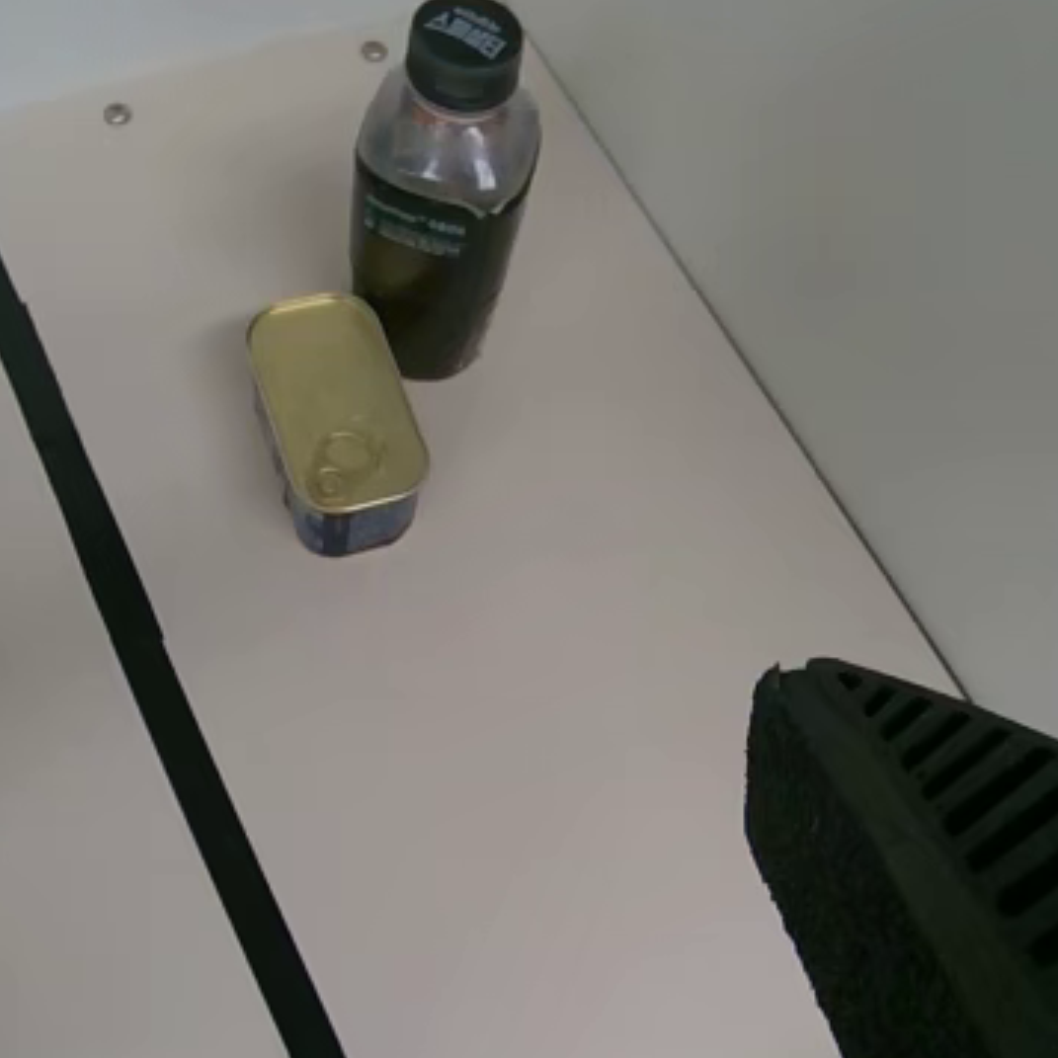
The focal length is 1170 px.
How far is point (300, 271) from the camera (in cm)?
54.9
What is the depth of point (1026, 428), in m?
0.428
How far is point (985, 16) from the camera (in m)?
0.381
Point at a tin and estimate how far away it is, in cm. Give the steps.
Location: (339, 422)
Edge pixels: (305, 298), (377, 545)
Apparent size = √((377 − 305)² + (545 − 298)²) = 257 px
Physical size ≈ 10.7 cm
Depth = focal length × physical size ÷ apparent size = 1170 × 10.7 ÷ 257 = 48.7 cm
